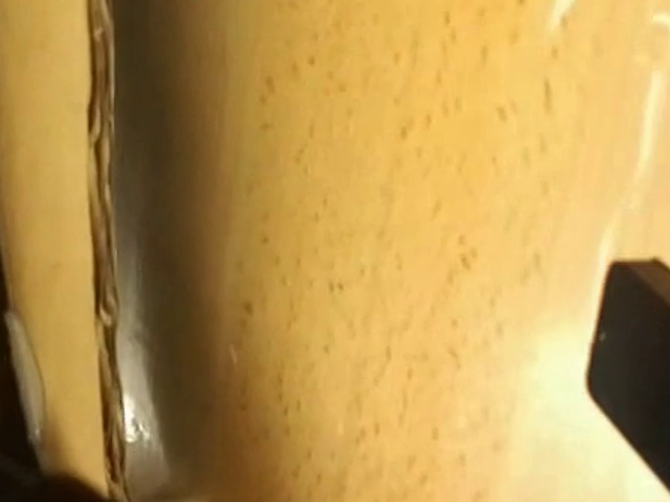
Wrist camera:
Checking: how far is the spot at [381, 59] from my camera right now? 26.5 cm.
Please give distance of the spot at [538, 264] from the spot at [519, 74]. 4.1 cm.
I'm trying to tell which is farther from the camera, the spot at [519, 74] or the spot at [185, 318]. The spot at [185, 318].
How far does the spot at [652, 14] lie from the point of view of this shot? 22.4 cm.
Can you tell how far the spot at [333, 173] is from the camera? 28.0 cm.
How far does the spot at [468, 375] lie from the point of view of this shot? 26.7 cm.
Report the point-to-point distance between the spot at [333, 173] and the spot at [185, 318]. 7.5 cm.
From where this photo was taken, how far away is the spot at [538, 264]? 25.1 cm.
